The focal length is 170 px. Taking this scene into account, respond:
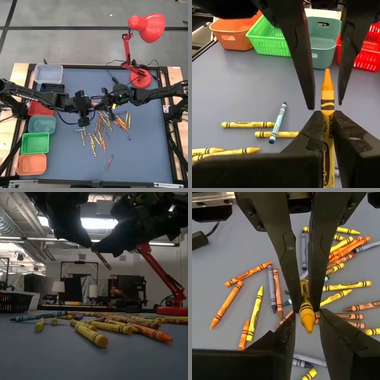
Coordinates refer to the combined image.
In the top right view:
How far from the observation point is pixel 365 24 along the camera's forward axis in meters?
0.09

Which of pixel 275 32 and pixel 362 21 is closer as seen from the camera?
pixel 362 21

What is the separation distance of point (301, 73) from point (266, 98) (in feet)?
0.77

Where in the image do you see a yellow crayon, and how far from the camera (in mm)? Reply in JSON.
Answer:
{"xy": [326, 99], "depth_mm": 102}

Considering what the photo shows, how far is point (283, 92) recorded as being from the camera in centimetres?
34.1

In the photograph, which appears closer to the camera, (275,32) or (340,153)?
(340,153)

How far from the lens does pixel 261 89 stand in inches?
13.91

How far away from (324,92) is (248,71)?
31.9 cm

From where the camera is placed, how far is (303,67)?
10.5cm

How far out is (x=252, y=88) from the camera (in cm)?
35.9

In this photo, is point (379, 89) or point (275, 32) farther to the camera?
point (275, 32)

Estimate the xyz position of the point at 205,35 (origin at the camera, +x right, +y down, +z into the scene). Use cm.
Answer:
(-97.7, -71.6, 224.9)

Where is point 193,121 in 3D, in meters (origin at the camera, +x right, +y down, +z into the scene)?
(-0.155, 0.048, 0.316)

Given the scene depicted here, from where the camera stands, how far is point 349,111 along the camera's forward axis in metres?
0.29

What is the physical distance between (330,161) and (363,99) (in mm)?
238

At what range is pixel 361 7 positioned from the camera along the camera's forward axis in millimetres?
91

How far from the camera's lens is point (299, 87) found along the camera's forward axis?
0.35m

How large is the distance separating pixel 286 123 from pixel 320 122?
0.678 feet
